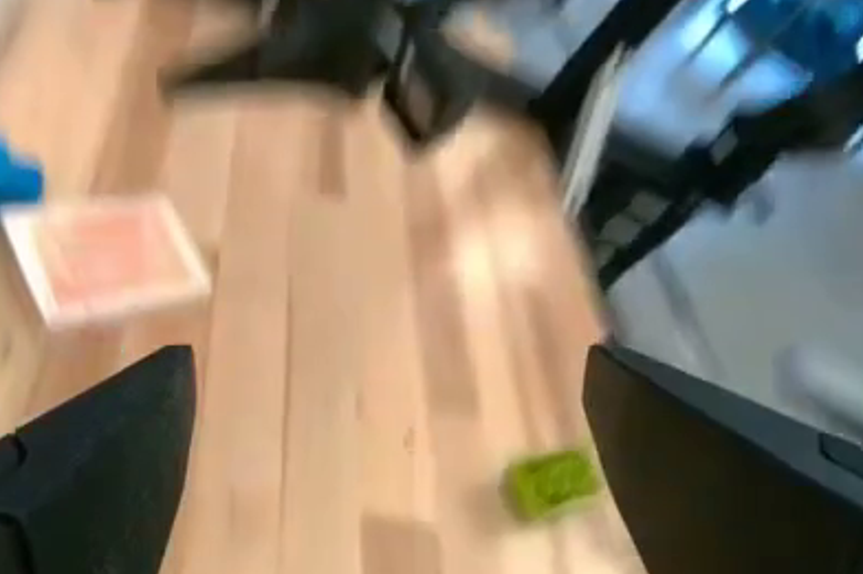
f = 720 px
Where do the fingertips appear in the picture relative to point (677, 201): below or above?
below
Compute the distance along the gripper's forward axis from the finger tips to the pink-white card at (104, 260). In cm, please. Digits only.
24.0
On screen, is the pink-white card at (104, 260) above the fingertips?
yes
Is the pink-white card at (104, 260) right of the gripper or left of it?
left
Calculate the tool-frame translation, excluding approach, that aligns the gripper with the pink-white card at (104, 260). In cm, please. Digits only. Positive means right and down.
[-12.8, 7.0]
